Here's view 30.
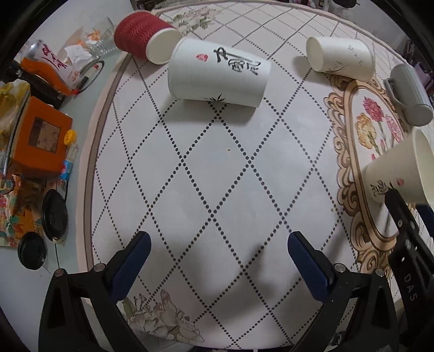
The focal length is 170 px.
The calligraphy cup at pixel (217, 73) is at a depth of twelve centimetres.
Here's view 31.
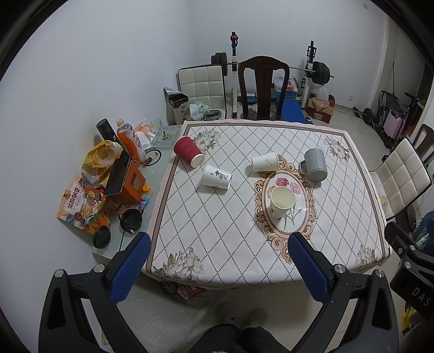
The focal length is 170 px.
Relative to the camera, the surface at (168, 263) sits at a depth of forty-four centimetres.
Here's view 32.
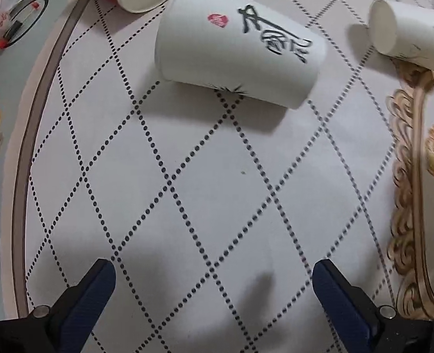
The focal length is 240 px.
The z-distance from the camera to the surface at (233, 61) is eleven centimetres.
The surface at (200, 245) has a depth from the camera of fifteen centimetres.
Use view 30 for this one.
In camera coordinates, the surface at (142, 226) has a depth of sixteen centimetres.
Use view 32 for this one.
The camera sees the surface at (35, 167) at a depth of sixteen centimetres.
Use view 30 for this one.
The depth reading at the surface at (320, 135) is fifteen centimetres.
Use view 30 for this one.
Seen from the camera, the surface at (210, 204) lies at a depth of sixteen centimetres.
